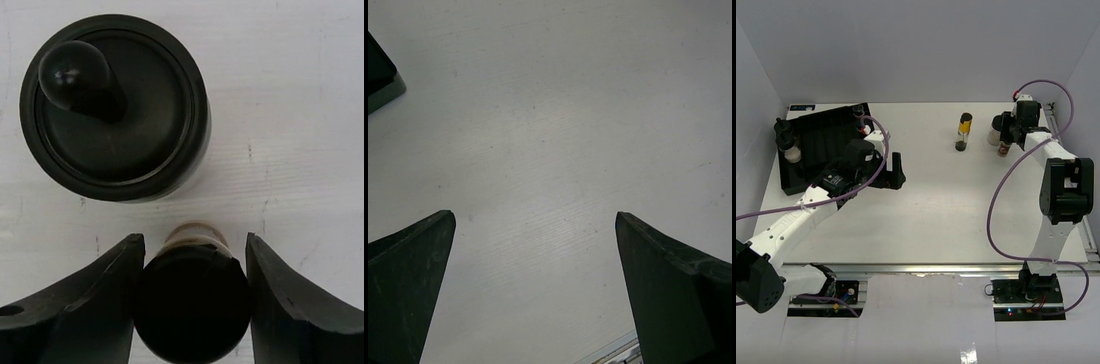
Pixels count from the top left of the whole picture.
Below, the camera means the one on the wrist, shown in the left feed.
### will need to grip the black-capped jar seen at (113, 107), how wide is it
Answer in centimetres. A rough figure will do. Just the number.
6

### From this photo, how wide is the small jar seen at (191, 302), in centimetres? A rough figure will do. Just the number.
4

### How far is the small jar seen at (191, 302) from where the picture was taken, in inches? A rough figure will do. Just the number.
5

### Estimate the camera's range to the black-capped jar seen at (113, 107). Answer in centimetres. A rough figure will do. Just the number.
10

